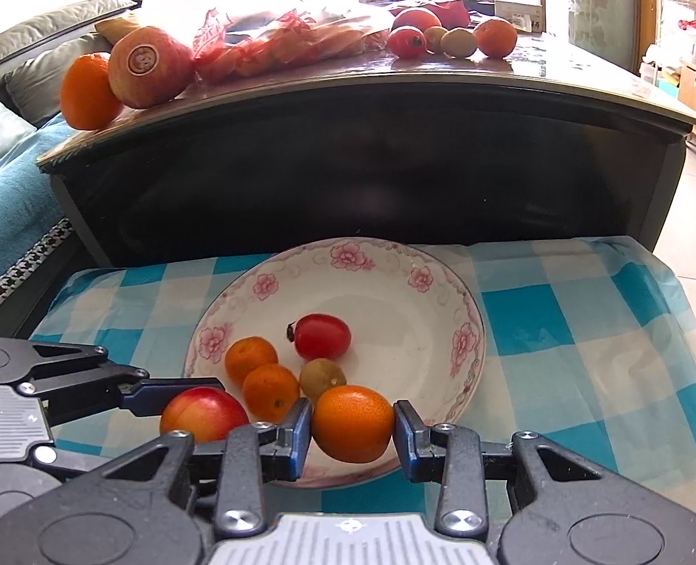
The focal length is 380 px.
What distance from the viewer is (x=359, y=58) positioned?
280 mm

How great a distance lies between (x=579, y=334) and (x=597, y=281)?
58mm

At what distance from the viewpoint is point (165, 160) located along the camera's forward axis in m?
0.298

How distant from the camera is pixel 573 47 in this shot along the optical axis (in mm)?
376

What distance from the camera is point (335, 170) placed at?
0.283 m

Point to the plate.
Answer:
(347, 257)

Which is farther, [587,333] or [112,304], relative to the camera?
[112,304]

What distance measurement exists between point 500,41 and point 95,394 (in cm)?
35.1

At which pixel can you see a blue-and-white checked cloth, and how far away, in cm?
(576,323), 22.8 cm

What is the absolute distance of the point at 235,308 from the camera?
0.265 meters

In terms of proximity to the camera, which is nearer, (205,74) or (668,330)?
(668,330)

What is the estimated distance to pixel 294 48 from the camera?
27.1cm

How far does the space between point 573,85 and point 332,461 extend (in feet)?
0.888

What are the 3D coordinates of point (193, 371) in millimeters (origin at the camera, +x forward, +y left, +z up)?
(220, 98, -54)

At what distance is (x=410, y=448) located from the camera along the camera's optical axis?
3.81 inches

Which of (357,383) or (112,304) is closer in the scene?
(357,383)

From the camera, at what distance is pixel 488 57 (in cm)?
25.6

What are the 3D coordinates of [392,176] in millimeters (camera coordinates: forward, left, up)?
(279, -33, 81)

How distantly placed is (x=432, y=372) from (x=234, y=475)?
166mm
